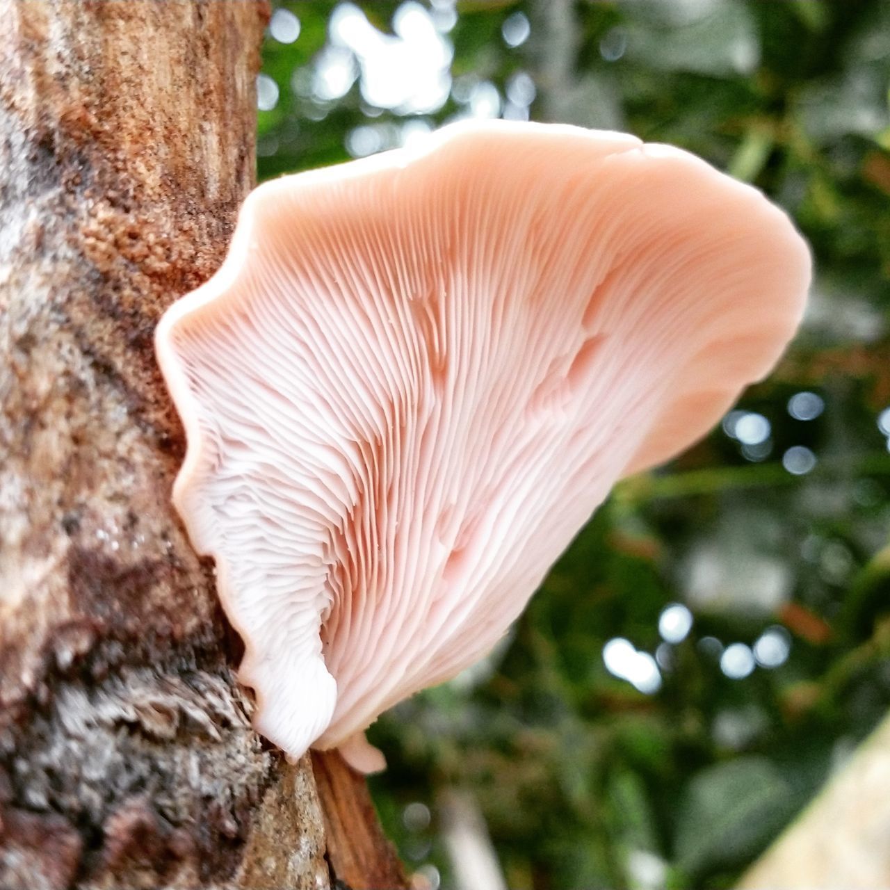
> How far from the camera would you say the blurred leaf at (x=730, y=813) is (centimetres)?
47.2 centimetres from the camera.
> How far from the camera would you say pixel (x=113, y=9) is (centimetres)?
30.3 centimetres from the camera.
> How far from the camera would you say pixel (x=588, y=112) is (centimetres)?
49.0 centimetres from the camera.
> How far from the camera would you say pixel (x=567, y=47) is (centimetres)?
49.8 centimetres from the camera.
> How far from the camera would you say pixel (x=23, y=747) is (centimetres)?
25.3 centimetres from the camera.
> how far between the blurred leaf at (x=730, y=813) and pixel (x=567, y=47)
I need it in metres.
Around 0.298 metres, point to point.
